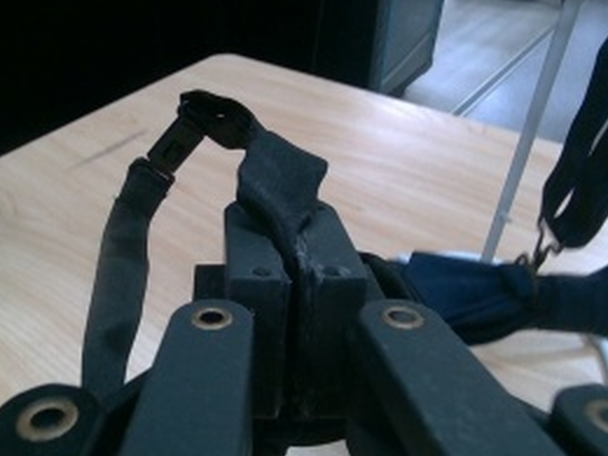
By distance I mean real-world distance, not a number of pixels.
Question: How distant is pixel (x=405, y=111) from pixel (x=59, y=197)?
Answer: 33.6 centimetres

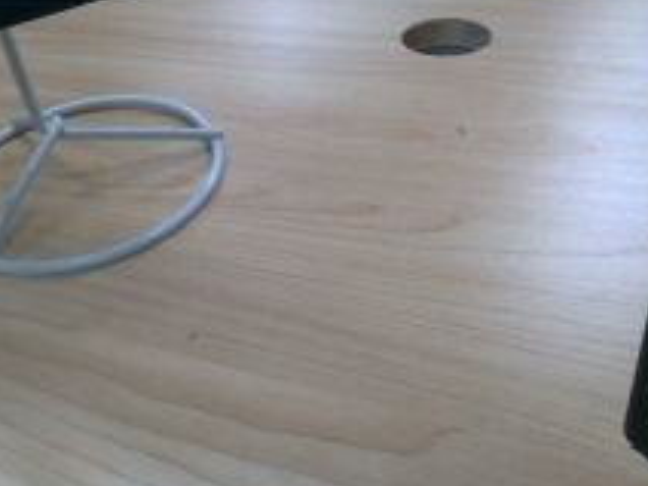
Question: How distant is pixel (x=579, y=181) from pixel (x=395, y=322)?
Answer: 10.9 centimetres

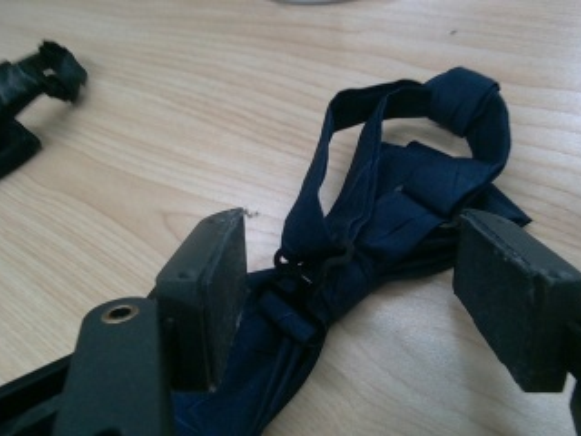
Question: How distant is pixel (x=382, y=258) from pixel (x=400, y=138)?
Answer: 5.9 centimetres

